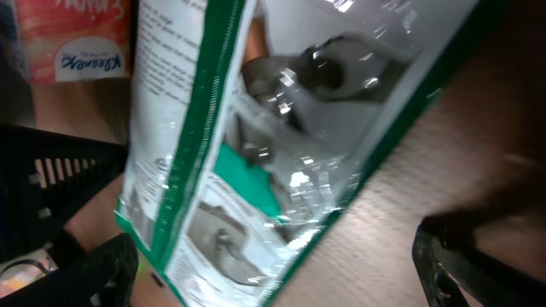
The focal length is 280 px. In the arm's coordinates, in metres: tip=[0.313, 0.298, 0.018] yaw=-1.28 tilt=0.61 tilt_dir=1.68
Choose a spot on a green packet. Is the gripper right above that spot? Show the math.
Green packet: at (287, 85)
Going straight down, the gripper lands at: (301, 224)
Gap right in the picture ≈ -0.008 m
Gap up in the picture ≈ 0.054 m
Picture right, in the arm's axes = (cos(yaw), sin(yaw)) = (cos(-1.28), sin(-1.28)) = (0.287, -0.958)
Picture up, in the arm's axes = (-sin(yaw), cos(yaw)) = (0.958, 0.287)
Move = gap right · picture right + gap up · picture up = -0.008 · (0.287, -0.958) + 0.054 · (0.958, 0.287) = (0.049, 0.023) m
Target = tip + move = (0.313, 0.298) + (0.049, 0.023) = (0.362, 0.321) m
Length of the move = √(0.049² + 0.023²) = 0.054 m
Lined up (within 0.02 m)? 0.054 ≥ 0.02, so no
